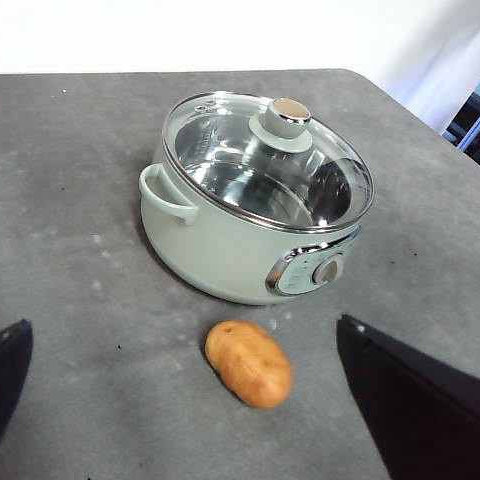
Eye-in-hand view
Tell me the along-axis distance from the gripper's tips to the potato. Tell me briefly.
Around 232mm to go.
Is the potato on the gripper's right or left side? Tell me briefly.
Right, as far as I can tell.
